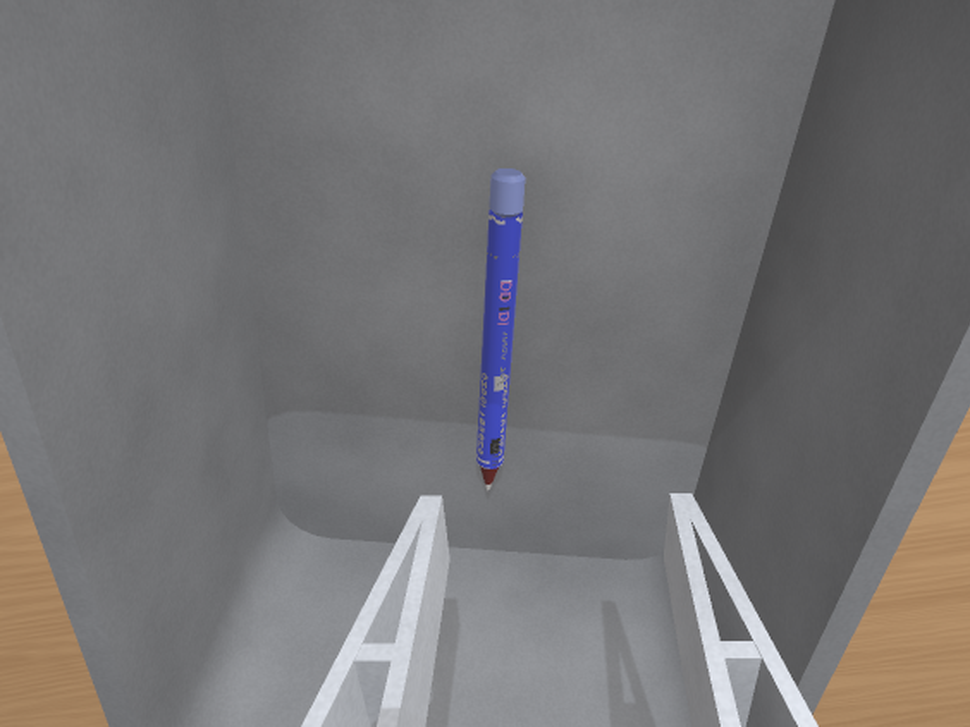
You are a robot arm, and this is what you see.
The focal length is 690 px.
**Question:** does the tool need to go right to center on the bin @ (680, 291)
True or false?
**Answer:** true

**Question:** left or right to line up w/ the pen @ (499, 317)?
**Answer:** left

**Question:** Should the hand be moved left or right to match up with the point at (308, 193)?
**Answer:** left

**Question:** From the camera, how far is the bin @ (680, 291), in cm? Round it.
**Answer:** 17 centimetres

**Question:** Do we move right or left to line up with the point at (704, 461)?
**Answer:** right

